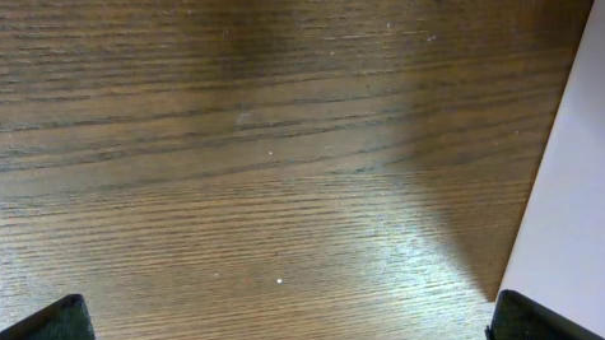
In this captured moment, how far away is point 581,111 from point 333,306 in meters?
0.118

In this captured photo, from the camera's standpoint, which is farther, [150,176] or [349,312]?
[349,312]

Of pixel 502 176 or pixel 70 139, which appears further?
pixel 502 176

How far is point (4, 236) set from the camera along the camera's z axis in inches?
5.03

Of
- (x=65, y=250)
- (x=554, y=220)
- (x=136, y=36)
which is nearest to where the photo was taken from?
(x=136, y=36)

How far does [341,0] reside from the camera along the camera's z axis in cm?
12.1

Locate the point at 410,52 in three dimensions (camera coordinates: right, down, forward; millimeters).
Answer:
(35, -38, 133)

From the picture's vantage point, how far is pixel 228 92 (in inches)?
4.93

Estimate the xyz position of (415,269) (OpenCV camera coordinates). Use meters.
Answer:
(0.047, 0.041, 0.173)

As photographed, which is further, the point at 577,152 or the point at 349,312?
the point at 349,312

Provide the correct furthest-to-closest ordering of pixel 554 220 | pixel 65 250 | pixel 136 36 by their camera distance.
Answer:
1. pixel 554 220
2. pixel 65 250
3. pixel 136 36

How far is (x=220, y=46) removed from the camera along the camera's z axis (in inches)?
4.69

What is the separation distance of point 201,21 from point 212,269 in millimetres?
86

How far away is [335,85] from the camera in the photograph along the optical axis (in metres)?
0.132

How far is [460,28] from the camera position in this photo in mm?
133

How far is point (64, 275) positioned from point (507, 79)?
16.7 cm

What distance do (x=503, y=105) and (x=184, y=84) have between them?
0.111 metres

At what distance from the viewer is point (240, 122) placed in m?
0.130

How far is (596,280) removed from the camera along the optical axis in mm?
138

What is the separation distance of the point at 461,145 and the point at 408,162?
0.070 ft

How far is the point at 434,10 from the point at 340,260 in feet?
0.311

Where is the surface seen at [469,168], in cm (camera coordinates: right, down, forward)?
(6.3, -0.1, 15.7)

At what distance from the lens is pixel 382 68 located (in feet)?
0.436
